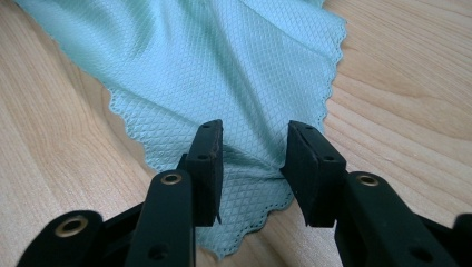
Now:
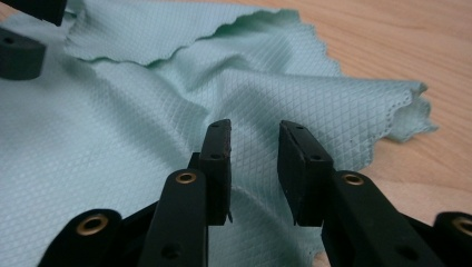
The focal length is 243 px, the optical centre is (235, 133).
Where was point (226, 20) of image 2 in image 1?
out of view
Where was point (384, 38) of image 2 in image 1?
[451, 23]
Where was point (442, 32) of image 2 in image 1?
out of view
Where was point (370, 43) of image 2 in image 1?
[436, 26]
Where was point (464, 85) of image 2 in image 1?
out of view
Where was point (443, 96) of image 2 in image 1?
out of view
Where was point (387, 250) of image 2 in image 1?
on the gripper
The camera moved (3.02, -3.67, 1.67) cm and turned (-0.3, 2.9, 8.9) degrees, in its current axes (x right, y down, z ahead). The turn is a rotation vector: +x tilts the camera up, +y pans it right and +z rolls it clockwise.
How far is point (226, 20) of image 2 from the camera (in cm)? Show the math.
Match in image 1: out of view, so can't triangulate
Depth by eye ≈ 14.5 cm
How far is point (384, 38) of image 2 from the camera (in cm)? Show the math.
Match in image 1: (451, 23)
Lens distortion: small
Corrected for the turn = (451, 23) rotated by (0.3, -2.9, -8.9) degrees = (412, -4)
Shift in y = -4 - 38 = -42 px
Pixels from centre = -4 - 133 = -137 px
Depth = (focal length * move down - pixels from centre * move ahead) / shift = (243 * (-3.67) - (-137) * 1.67) / (-42) = (-891.81 - (-228.79)) / (-42) = -663.02 / (-42) = 15.8 cm
